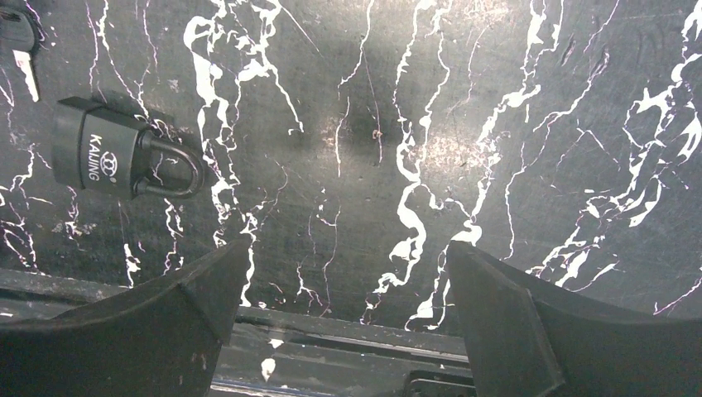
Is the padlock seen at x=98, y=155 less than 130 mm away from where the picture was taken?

no

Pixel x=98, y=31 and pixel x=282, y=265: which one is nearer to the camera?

pixel x=98, y=31

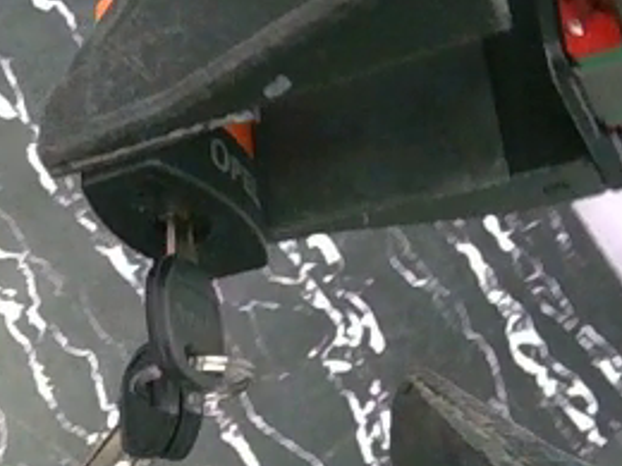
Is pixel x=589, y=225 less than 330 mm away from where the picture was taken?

no

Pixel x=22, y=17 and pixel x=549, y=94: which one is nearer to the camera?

pixel x=549, y=94

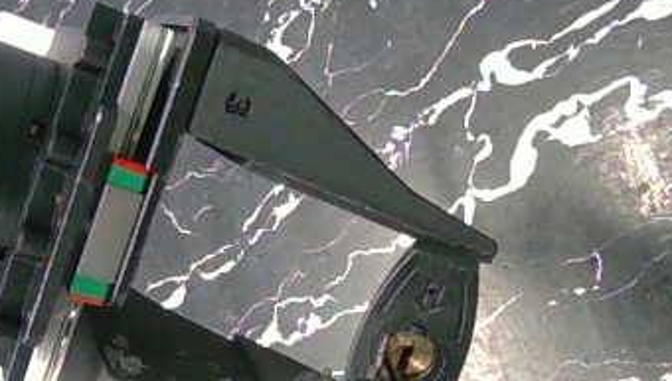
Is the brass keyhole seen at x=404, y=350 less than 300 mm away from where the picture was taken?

yes

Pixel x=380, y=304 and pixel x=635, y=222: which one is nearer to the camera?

pixel x=380, y=304

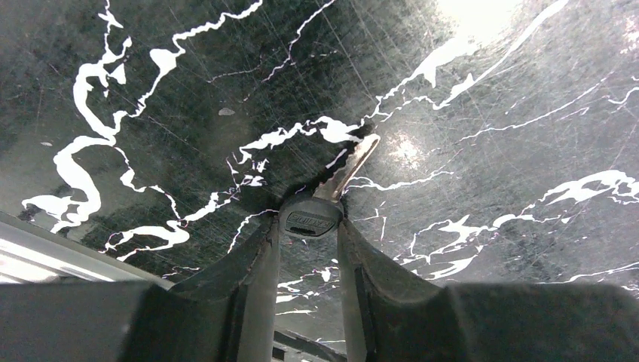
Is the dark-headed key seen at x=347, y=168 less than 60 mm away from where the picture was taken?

no

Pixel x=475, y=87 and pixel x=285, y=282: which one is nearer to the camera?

pixel x=475, y=87

